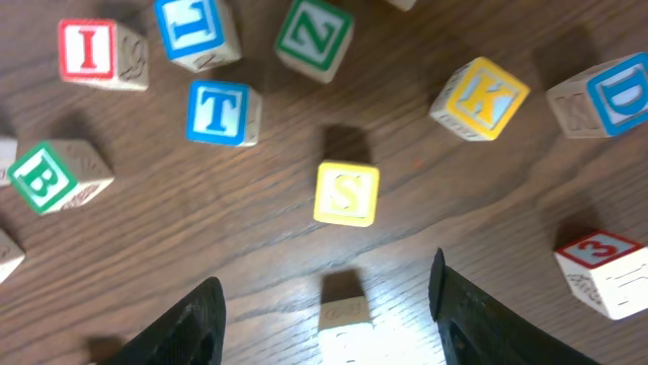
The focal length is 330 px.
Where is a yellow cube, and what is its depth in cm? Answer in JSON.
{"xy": [347, 180], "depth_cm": 16.5}
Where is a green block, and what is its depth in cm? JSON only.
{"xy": [42, 177], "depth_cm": 17.3}
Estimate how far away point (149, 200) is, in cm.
20.2
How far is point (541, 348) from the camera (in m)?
0.056
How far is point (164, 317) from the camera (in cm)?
7.1
